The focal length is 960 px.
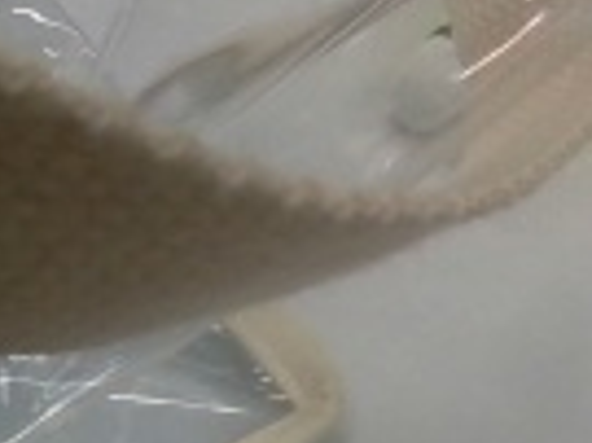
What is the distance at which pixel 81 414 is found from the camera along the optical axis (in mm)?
172

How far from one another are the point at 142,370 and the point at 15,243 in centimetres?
13.5

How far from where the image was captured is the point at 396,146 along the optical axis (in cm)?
25.3

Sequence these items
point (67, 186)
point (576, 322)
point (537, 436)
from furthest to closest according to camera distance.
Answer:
1. point (576, 322)
2. point (537, 436)
3. point (67, 186)

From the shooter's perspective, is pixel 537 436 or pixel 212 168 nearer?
pixel 212 168

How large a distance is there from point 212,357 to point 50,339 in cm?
12.9

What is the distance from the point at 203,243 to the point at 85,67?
8.75 inches

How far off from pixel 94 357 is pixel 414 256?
8.0 cm

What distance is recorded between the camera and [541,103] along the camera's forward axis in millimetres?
91

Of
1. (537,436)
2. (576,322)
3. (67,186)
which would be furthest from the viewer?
(576,322)

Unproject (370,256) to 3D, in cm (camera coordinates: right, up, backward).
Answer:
(0.5, -0.2, -6.0)

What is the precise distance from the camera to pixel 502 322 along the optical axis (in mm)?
211

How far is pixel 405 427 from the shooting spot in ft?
0.606

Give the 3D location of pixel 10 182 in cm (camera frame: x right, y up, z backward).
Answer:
(-1.3, 0.2, -4.5)

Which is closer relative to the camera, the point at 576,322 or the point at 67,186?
the point at 67,186

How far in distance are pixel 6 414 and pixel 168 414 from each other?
0.029 meters

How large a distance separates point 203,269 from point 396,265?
167 mm

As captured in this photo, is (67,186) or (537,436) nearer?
(67,186)

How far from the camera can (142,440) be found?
17.0 cm

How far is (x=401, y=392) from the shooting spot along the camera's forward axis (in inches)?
7.53

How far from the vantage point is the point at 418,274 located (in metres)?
0.218

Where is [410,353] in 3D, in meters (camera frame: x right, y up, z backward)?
(0.024, -0.028, -0.200)

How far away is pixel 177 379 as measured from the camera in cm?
18.0
